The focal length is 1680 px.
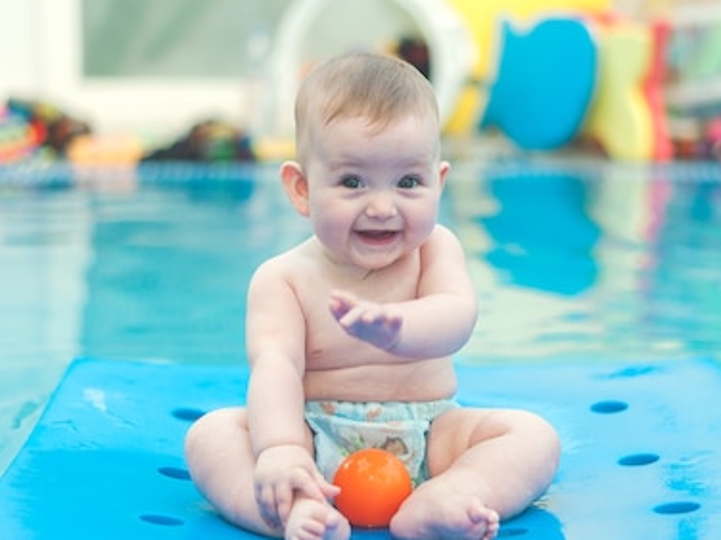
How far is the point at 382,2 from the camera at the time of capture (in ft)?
20.0

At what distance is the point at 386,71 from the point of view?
163 cm

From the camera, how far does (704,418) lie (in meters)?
1.86

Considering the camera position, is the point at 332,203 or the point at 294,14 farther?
the point at 294,14

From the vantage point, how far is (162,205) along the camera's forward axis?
423cm

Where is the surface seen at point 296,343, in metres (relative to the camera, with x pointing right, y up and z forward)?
(-0.06, -0.07, 1.69)

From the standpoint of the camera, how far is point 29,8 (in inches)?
241

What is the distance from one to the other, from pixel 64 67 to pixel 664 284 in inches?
138

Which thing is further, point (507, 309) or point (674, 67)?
point (674, 67)

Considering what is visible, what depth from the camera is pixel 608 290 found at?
3.01m

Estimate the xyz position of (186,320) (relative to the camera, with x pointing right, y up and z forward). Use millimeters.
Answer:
(-282, -83, 2742)

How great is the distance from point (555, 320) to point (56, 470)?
1232 mm

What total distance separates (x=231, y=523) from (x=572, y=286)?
5.10 feet

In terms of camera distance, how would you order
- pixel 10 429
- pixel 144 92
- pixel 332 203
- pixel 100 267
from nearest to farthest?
pixel 332 203, pixel 10 429, pixel 100 267, pixel 144 92

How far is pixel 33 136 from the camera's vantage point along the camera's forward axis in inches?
208

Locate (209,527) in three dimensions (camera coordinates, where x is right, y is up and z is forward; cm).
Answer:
(-14, -24, 157)

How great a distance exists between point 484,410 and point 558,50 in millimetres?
3701

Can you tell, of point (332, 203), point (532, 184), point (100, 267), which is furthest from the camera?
point (532, 184)

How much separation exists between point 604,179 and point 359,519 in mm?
3323

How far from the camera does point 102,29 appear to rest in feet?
20.1

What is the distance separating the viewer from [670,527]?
1543 millimetres

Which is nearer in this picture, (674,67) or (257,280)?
(257,280)

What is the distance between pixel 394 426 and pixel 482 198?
8.93ft
